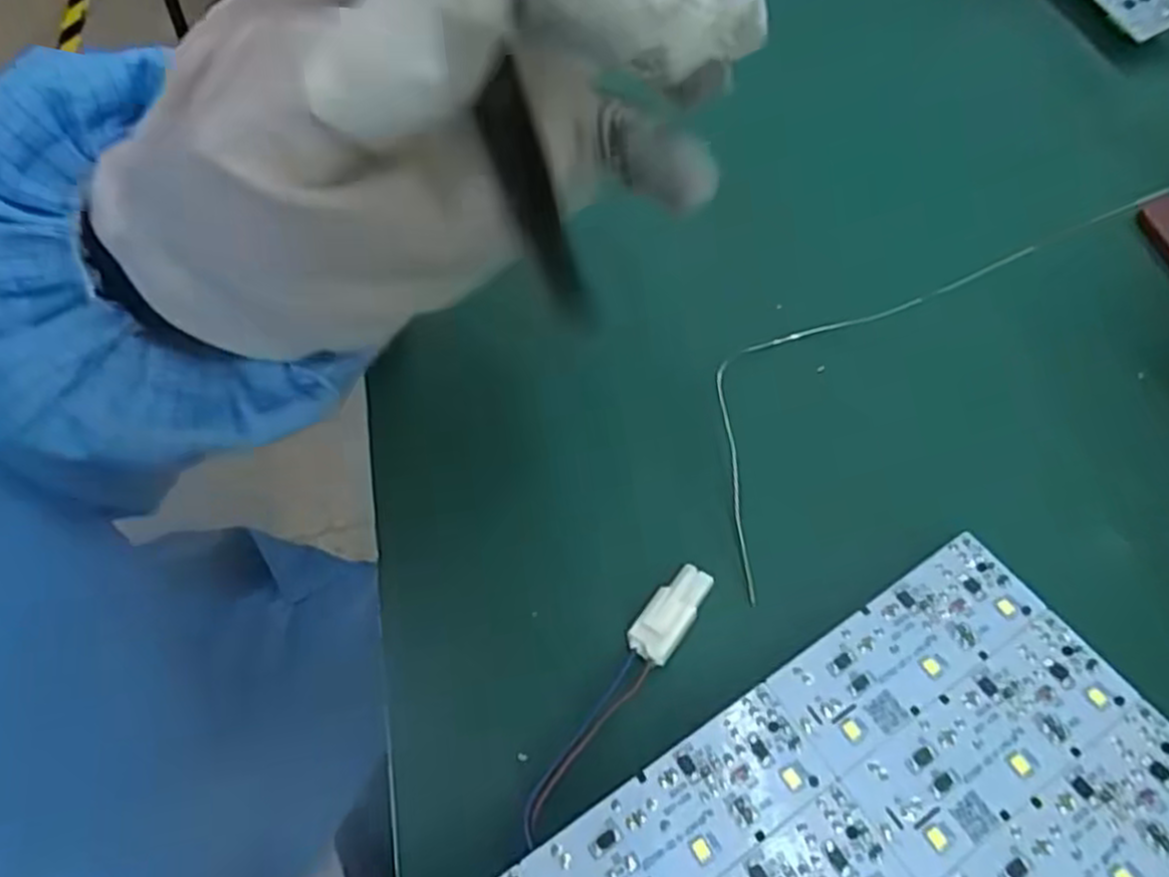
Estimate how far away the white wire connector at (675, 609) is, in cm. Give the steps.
Edges: (703, 570), (639, 658)
Real span ≈ 2.6 cm
Span in pixels = sqrt((703 - 639)^2 + (658 - 570)^2) = 109 px
Focal length ≈ 760 px
Depth = focal length * real span / span in pixels = 760 * 2.6 / 109 = 18.1 cm
